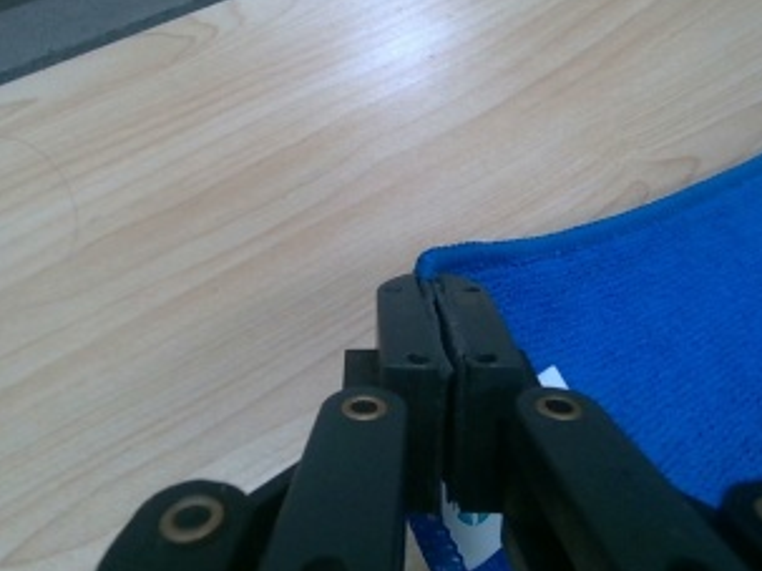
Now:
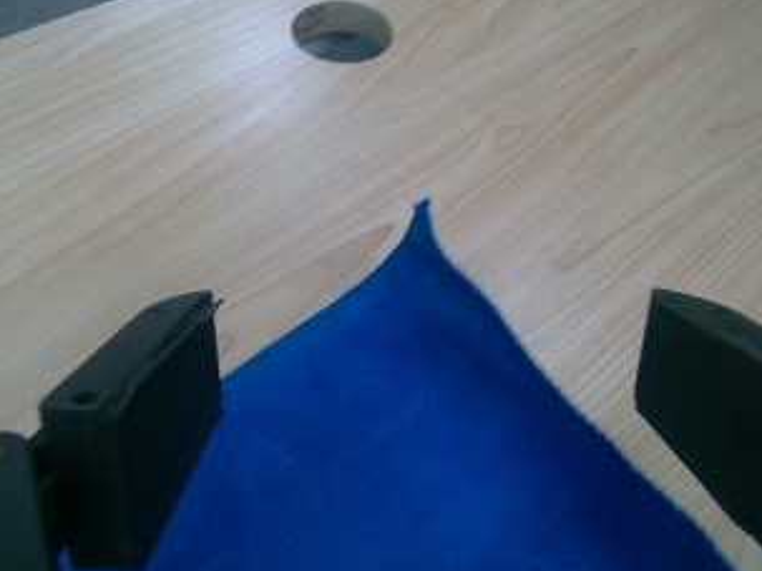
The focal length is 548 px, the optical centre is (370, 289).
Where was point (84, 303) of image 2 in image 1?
[560, 126]
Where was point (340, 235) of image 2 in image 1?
out of view
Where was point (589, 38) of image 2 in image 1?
out of view
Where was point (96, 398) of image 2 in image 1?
on the gripper
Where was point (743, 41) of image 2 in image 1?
out of view
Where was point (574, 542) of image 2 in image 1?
out of view
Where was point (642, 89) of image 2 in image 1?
out of view
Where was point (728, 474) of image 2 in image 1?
on the gripper
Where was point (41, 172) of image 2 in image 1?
[487, 29]
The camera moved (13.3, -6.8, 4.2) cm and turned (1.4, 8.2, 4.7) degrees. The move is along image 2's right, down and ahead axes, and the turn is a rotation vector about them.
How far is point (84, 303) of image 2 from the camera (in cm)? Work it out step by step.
Match in image 1: (560, 126)
Lens distortion: small
Without the rotation = (560, 126) rotated by (-1.4, -8.2, -4.7) degrees = (462, 135)
Parallax in x = 462 - 84 = 378 px
Pixels from centre = 462 - 370 = 92 px
Depth = (focal length * move right - pixels from centre * move ahead) / parallax = (548 * 13.3 - 92 * 4.2) / 378 = (7288.4 - 386.4) / 378 = 6902 / 378 = 18.3 cm
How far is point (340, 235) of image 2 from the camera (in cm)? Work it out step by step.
Match in image 1: out of view, so can't triangulate
Depth by eye ≈ 20.2 cm
